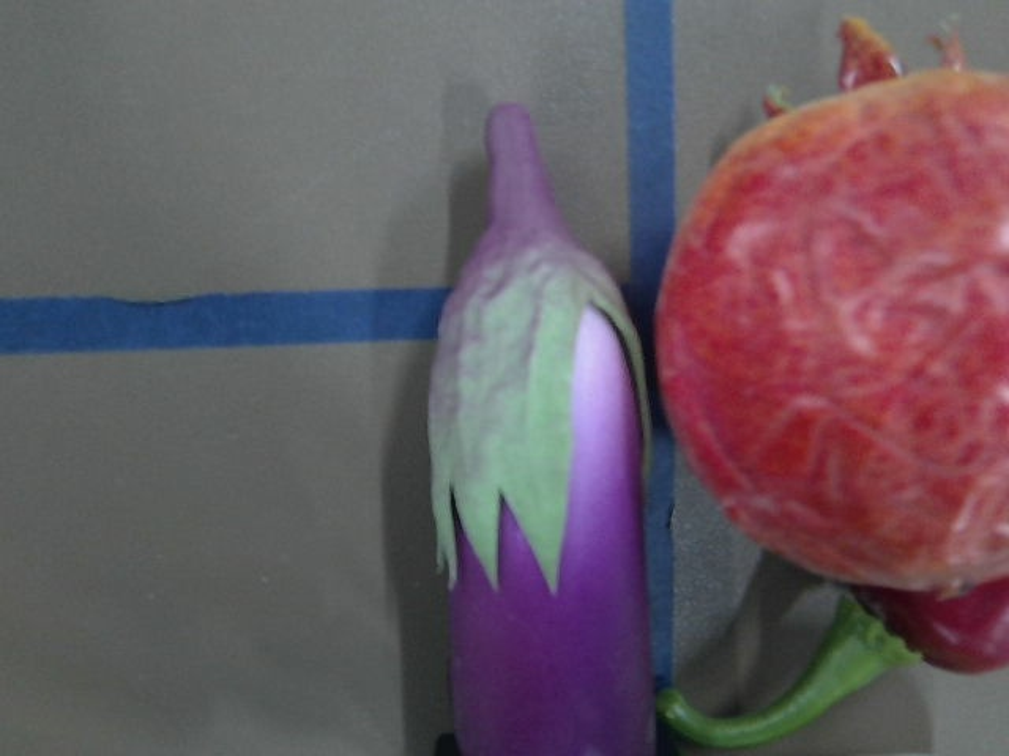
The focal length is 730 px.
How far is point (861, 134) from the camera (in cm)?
9.7
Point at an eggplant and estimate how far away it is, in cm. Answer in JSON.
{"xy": [538, 408], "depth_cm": 11.0}
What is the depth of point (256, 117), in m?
0.131
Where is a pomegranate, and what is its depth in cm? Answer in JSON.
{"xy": [831, 315], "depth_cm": 9.4}
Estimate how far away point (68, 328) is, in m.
0.130
